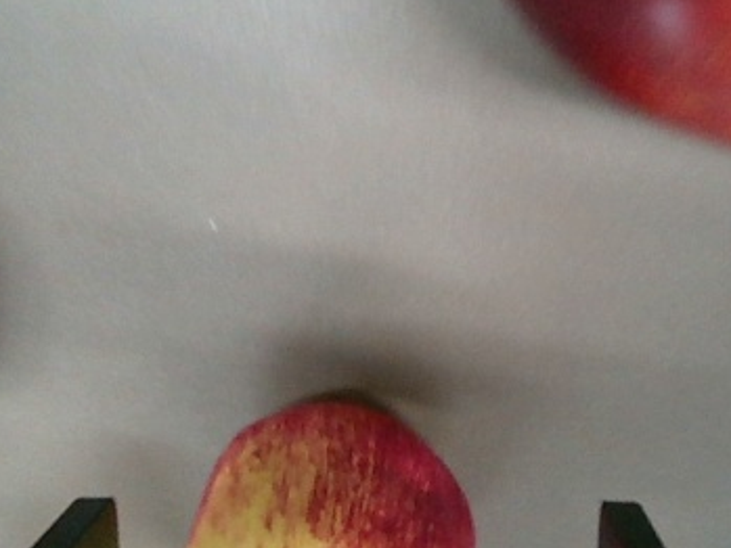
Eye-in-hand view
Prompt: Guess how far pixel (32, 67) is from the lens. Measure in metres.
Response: The distance from the camera to pixel (32, 67) is 0.198 metres.

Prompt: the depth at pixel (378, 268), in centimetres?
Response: The range from the camera to pixel (378, 268) is 20.1 centimetres.

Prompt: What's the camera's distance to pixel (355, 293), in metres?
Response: Looking through the camera, pixel (355, 293) is about 0.204 metres away.

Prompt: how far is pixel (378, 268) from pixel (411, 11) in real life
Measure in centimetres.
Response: Pixel (378, 268) lies at a distance from pixel (411, 11) of about 6.2 centimetres.

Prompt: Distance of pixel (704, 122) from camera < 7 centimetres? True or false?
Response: False.

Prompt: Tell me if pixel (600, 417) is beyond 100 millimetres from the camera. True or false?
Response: True.

